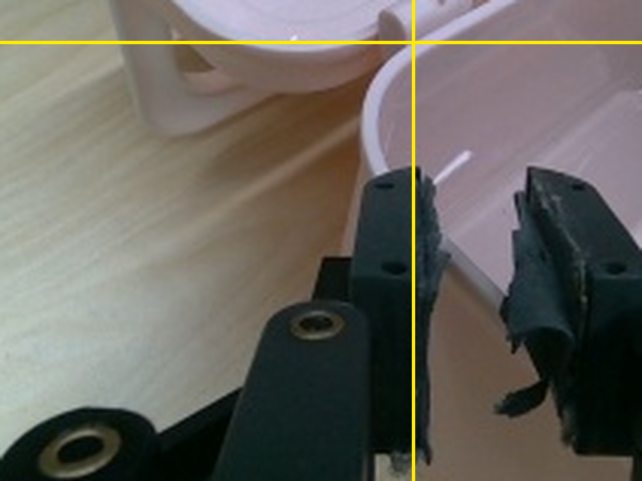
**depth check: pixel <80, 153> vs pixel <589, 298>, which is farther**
pixel <80, 153>

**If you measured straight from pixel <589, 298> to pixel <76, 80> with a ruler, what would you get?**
24.3 cm

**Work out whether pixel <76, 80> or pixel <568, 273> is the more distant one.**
pixel <76, 80>

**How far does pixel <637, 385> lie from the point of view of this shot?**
7.3 cm

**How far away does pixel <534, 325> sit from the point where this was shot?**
7.9 cm

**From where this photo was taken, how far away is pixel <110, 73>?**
27.3 cm

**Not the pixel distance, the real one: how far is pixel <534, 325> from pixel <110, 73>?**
23.5 cm

